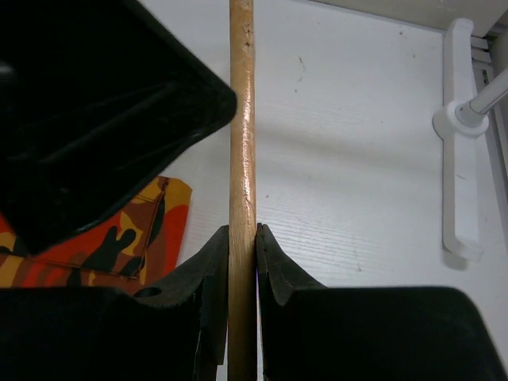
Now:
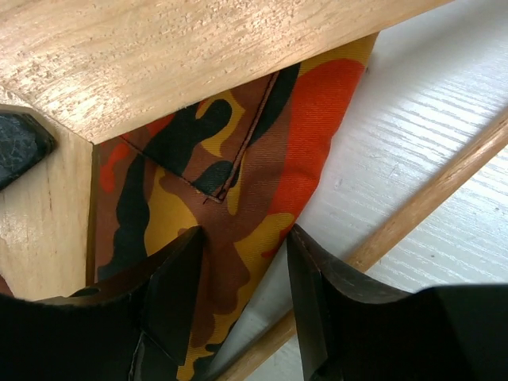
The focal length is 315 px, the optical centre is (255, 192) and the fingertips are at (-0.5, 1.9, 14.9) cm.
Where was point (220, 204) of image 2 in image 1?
[136, 279]
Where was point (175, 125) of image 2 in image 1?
[103, 246]
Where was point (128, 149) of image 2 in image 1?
[63, 270]
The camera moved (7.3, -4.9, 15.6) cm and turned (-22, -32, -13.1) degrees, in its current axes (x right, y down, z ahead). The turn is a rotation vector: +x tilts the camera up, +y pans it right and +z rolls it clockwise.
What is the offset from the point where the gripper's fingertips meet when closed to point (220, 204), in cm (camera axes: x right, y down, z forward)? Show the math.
Same point in image 1: (136, 279)
Lens distortion: small
Without the rotation = (136, 279) rotated by (22, 32, 13.1) degrees = (318, 145)
Disparity in x = 318 − 220 = 98 px
Pixels from centre = 318 − 255 = 63 px
Depth = (focal length × move right − pixels from centre × move ahead) ÷ disparity = (315 × 7.3 − 63 × 15.6) ÷ 98 = (2299.5 − 982.8) ÷ 98 = 1316.7 ÷ 98 = 13.4 cm
Right of the camera = (x − centre x) × depth ÷ focal length = (220 − 255) × 13.4 ÷ 315 = -1.5 cm
Down from the camera = (y − centre y) × depth ÷ focal length = (204 − 192) × 13.4 ÷ 315 = 0.5 cm
Offset = (right, down, depth) − fingertips = (-1.5, 0.5, 13.4) − (-0.5, 1.9, 14.9) = (-1.0, -1.4, -1.5) cm
Between the fingers? no
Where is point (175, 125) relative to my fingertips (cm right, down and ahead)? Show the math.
Same point in image 1: (103, 246)
Lens distortion: small
Without the rotation = (103, 246) rotated by (22, 32, 13.1) degrees = (295, 108)
Disparity in x = 295 − 175 = 120 px
Pixels from centre = 295 − 255 = 40 px
Depth = (focal length × move right − pixels from centre × move ahead) ÷ disparity = (315 × 7.3 − 40 × 15.6) ÷ 120 = (2299.5 − 624) ÷ 120 = 1675.5 ÷ 120 = 14.0 cm
Right of the camera = (x − centre x) × depth ÷ focal length = (175 − 255) × 14.0 ÷ 315 = -3.6 cm
Down from the camera = (y − centre y) × depth ÷ focal length = (125 − 192) × 14.0 ÷ 315 = -3.0 cm
Offset = (right, down, depth) − fingertips = (-3.6, -3.0, 14.0) − (-0.5, 1.9, 14.9) = (-3.1, -4.9, -0.9) cm
Between the fingers? no
